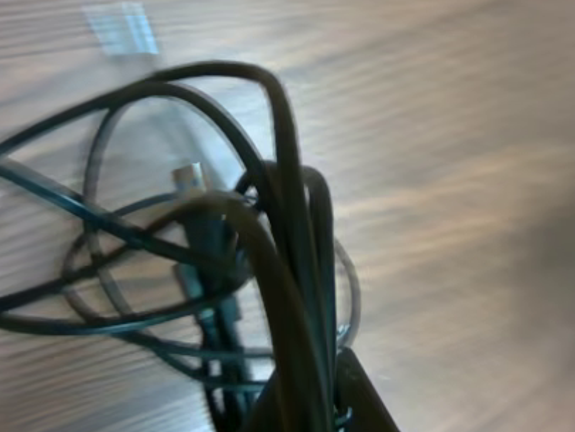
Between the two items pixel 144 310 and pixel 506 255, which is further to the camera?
pixel 506 255

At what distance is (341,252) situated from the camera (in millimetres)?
297

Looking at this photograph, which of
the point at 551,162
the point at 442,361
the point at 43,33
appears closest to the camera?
the point at 43,33

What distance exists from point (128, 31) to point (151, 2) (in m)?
0.02

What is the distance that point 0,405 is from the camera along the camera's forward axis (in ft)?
0.82

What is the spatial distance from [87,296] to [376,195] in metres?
0.18

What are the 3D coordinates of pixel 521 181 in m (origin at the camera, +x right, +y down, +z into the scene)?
(0.176, -0.026, 0.331)

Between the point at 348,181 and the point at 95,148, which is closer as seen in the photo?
the point at 95,148

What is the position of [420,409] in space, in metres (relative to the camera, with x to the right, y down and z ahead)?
(0.092, 0.133, 0.312)

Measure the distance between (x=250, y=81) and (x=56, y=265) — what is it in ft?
0.49

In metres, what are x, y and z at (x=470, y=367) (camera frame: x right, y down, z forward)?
(0.131, 0.108, 0.321)

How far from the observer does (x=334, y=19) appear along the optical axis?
0.29m

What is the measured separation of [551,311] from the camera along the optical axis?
0.34 metres

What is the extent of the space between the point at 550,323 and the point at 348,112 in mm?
224

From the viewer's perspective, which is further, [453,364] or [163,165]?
[453,364]

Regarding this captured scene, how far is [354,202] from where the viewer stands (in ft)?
0.98

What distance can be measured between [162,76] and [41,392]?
0.18m

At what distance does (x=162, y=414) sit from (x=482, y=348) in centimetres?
21.8

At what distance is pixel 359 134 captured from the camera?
29.9 centimetres

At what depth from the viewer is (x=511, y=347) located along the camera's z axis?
330mm

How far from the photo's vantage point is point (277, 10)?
28.5 cm

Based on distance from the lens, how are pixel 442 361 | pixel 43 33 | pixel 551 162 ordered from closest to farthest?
pixel 43 33 < pixel 442 361 < pixel 551 162

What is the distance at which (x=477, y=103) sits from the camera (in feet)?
1.05
